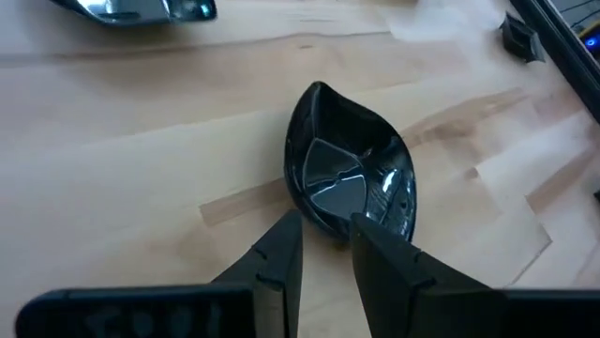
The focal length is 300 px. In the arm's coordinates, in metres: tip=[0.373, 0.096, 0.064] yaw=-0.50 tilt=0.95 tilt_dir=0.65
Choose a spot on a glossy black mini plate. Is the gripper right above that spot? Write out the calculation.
Glossy black mini plate: at (349, 170)
Spot straight below the gripper: (270, 255)
Gap right in the image ≈ 0.041 m
Gap up in the image ≈ 0.051 m
Image right, in the arm's axes = (cos(yaw), sin(yaw)) = (cos(-0.50), sin(-0.50)) = (0.878, -0.479)
Image up, in the arm's axes = (-sin(yaw), cos(yaw)) = (0.479, 0.878)
Move = gap right × image right + gap up × image up = 0.041 × (0.878, -0.479) + 0.051 × (0.479, 0.878) = (0.060, 0.025) m
Target = tip + move = (0.373, 0.096) + (0.060, 0.025) = (0.433, 0.121) m
Distance to move = √(0.060² + 0.025²) = 0.065 m
Lined up (within 0.02 m)? 0.065 ≥ 0.02, so no
